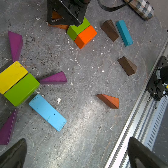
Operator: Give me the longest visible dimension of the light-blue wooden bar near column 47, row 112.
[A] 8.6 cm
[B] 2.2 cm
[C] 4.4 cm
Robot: [A] 8.6 cm
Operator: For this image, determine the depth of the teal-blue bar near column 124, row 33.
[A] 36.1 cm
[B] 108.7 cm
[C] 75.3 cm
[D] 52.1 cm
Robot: [A] 36.1 cm
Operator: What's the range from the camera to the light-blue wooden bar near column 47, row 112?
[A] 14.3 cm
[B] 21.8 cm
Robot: [B] 21.8 cm
